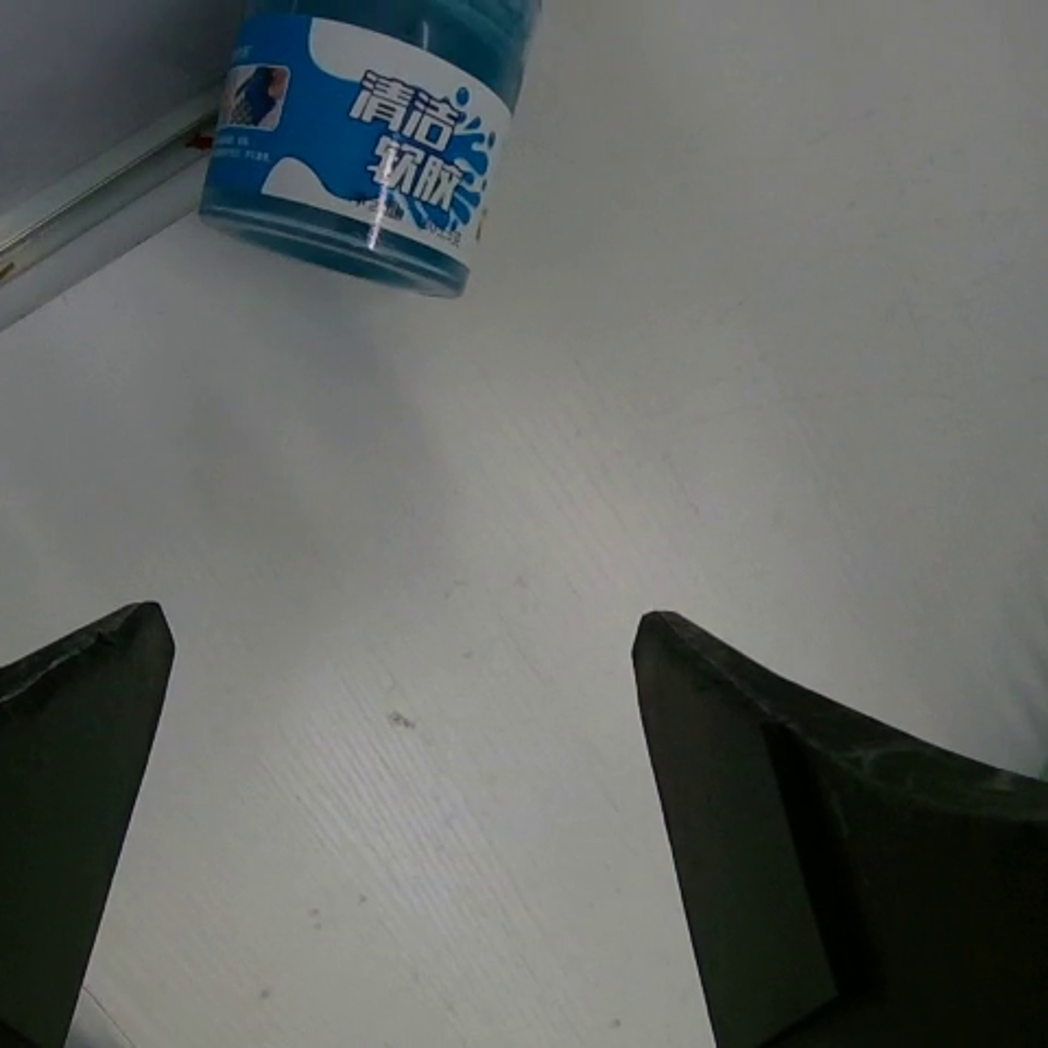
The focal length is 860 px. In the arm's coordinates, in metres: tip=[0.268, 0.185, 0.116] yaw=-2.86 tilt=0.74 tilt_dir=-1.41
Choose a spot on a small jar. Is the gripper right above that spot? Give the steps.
Small jar: at (365, 118)
Spot straight below the gripper: (377, 538)
Offset right in the image ≈ -0.004 m
Offset up in the image ≈ 0.095 m
Image right, in the arm's axes = (cos(yaw), sin(yaw)) = (cos(-2.86), sin(-2.86)) = (-0.961, -0.278)
Image up, in the arm's axes = (-sin(yaw), cos(yaw)) = (0.278, -0.961)
Move = offset right × image right + offset up × image up = -0.004 × (-0.961, -0.278) + 0.095 × (0.278, -0.961) = (0.030, -0.090) m
Target = tip + move = (0.268, 0.185) + (0.030, -0.090) = (0.298, 0.095) m
Length of the move = √(0.030² + (-0.090)²) = 0.095 m
Lined up (within 0.02 m)? 0.095 ≥ 0.02, so no
